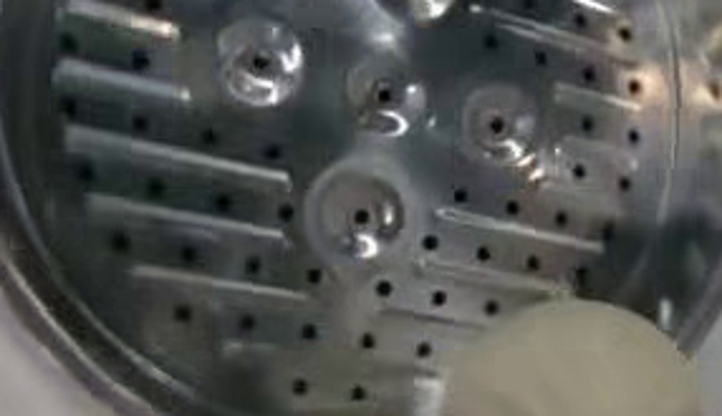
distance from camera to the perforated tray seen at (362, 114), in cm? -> 35.6 centimeters
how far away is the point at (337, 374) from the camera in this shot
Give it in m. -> 0.357 meters
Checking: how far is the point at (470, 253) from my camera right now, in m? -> 0.362 meters
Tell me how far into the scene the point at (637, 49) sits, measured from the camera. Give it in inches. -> 14.8 inches
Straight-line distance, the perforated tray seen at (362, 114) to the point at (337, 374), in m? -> 0.109 meters
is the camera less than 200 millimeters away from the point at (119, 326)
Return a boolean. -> false
